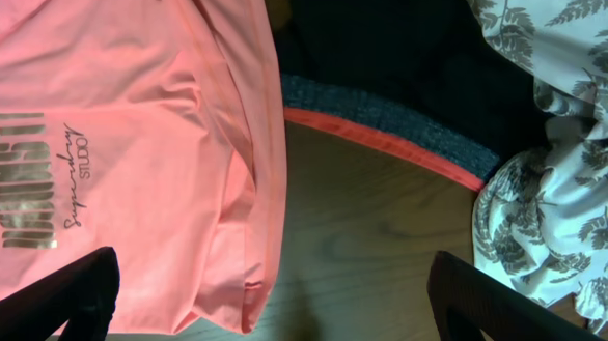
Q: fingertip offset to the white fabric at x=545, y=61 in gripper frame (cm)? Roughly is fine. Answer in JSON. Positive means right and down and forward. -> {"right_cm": 21, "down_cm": -3, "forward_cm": 20}
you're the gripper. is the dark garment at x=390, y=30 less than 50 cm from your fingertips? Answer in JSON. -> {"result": true}
